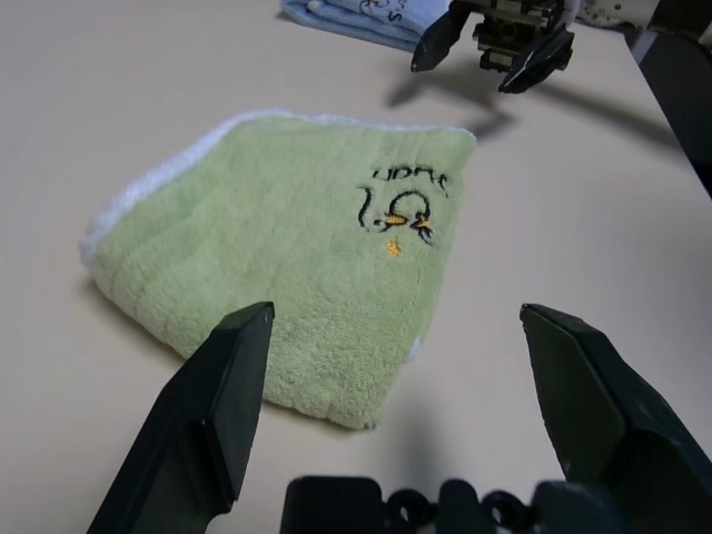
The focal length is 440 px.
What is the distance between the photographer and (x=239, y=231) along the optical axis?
8.35 inches

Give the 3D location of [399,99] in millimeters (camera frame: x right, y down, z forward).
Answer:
(37, -146, 375)

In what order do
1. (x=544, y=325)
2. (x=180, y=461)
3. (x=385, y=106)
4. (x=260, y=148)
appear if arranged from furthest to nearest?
(x=385, y=106) → (x=260, y=148) → (x=544, y=325) → (x=180, y=461)

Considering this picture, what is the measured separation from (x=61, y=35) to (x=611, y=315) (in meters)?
0.44

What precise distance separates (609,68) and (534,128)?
23.0 cm

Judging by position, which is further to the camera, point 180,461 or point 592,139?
point 592,139

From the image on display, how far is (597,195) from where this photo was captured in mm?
326

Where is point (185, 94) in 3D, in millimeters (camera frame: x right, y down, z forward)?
(-124, -128, 317)

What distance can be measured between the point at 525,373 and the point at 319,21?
0.41 meters

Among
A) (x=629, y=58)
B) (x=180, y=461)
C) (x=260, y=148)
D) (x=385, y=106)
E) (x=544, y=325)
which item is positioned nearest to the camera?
(x=180, y=461)

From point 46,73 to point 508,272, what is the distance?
0.34m

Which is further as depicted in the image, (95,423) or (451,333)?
(451,333)

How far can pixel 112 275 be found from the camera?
0.580 ft

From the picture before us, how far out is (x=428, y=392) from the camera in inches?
7.22

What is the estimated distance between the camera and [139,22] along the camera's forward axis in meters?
0.39

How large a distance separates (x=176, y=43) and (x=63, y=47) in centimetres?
8.4

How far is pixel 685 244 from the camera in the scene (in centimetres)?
30.1

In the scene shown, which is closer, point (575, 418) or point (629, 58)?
point (575, 418)

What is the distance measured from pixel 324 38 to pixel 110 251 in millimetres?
357

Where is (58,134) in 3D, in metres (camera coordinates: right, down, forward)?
(-0.177, -0.081, 0.258)

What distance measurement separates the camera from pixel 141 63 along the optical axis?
1.107ft

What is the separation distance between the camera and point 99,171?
241 mm

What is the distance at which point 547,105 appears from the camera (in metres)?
0.42
